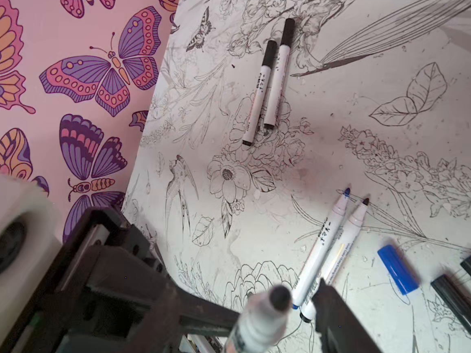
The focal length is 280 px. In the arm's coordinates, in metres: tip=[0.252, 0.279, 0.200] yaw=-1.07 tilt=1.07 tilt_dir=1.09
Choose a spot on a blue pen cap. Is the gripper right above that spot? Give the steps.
Blue pen cap: at (406, 284)
Going straight down, the gripper lands at: (405, 273)
Gap right in the image: about 0.000 m
Gap up in the image: about -0.007 m
Image right, in the arm's axes = (cos(yaw), sin(yaw)) = (cos(-1.07), sin(-1.07)) = (0.480, -0.877)
Image up, in the arm's axes = (-sin(yaw), cos(yaw)) = (0.877, 0.480)
Move = gap right * image right + gap up * image up = 0.000 * (0.480, -0.877) + (-0.007) * (0.877, 0.480) = (-0.006, -0.003) m
Goal = tip + move = (0.252, 0.279) + (-0.006, -0.003) = (0.246, 0.276) m
Distance to move = sqrt((-0.006)^2 + (-0.003)^2) = 0.007 m
Lined up (within 0.02 m)? 0.007 < 0.02, so yes
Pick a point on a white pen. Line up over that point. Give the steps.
White pen: at (333, 219)
Going straight down, the gripper lands at: (405, 273)
Gap right in the image: about -0.053 m
Gap up in the image: about 0.042 m
Image right, in the arm's axes = (cos(yaw), sin(yaw)) = (cos(-1.07), sin(-1.07)) = (0.480, -0.877)
Image up, in the arm's axes = (-sin(yaw), cos(yaw)) = (0.877, 0.480)
Move = gap right * image right + gap up * image up = -0.053 * (0.480, -0.877) + 0.042 * (0.877, 0.480) = (0.011, 0.067) m
Goal = tip + move = (0.252, 0.279) + (0.011, 0.067) = (0.263, 0.346) m
Distance to move = sqrt(0.011^2 + 0.067^2) = 0.068 m
Lined up already (within 0.02 m)? 0.068 >= 0.02, so no
